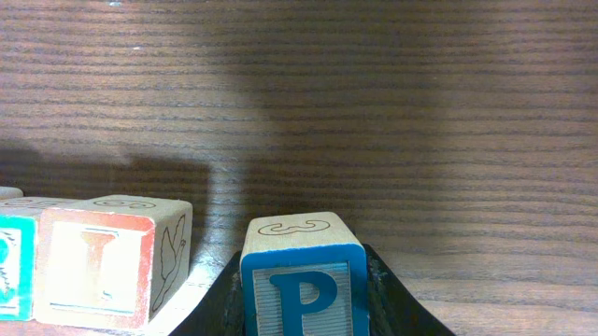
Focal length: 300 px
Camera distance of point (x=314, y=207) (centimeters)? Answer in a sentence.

From the lens, point (x=314, y=207) is about 10.8 cm away.

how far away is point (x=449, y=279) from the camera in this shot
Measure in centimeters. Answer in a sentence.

Point (x=449, y=279) lies at roughly 10.8 cm from the camera.

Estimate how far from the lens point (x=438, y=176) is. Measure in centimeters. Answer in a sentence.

Looking through the camera, point (x=438, y=176) is about 10.8 cm away.

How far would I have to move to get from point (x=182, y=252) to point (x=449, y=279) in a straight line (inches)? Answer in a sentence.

As the crow flies, point (x=182, y=252) to point (x=449, y=279) is 3.7 in.

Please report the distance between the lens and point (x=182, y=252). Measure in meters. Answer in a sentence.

Point (x=182, y=252) appears at a camera distance of 0.100 m.

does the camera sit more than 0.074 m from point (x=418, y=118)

Yes.

